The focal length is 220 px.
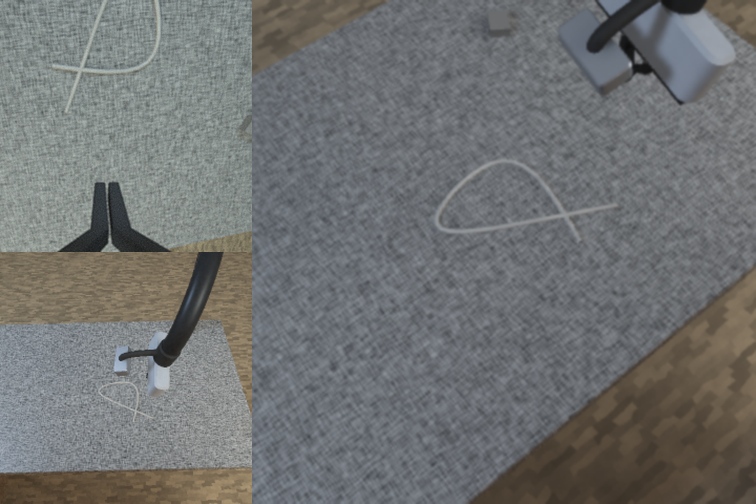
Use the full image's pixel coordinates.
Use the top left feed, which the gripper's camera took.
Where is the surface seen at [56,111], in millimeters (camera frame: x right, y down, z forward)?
(-108, -22, 330)

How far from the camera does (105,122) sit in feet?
1.19

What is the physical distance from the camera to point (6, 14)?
0.27 m

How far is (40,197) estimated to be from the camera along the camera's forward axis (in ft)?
1.22

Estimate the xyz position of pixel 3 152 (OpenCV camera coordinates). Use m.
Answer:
(-0.195, 0.042, 0.325)

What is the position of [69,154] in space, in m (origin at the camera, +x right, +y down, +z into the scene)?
(-0.095, 0.048, 0.361)

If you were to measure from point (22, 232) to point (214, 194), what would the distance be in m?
0.39

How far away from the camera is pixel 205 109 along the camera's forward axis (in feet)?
1.34

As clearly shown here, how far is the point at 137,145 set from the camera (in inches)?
15.49

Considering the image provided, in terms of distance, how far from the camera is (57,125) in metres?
0.34

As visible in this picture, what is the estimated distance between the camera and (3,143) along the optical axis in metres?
0.32

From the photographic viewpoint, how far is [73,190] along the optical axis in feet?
1.27

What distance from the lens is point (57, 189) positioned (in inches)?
14.79
